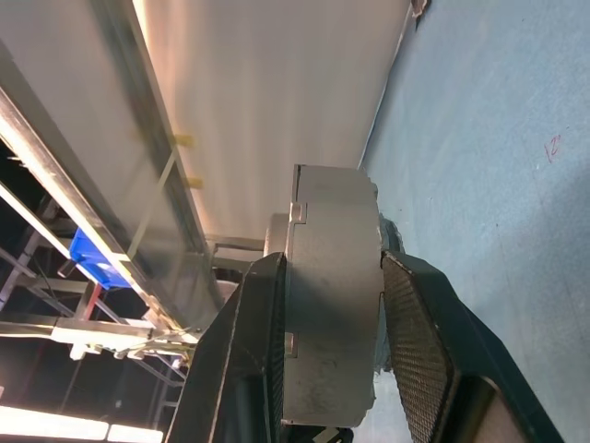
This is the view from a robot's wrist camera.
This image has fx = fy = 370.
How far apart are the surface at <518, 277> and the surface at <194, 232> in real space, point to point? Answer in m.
0.98
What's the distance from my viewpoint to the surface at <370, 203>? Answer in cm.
11
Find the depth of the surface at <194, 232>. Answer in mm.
1090
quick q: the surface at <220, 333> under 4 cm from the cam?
No.
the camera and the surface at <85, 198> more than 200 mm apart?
Yes.
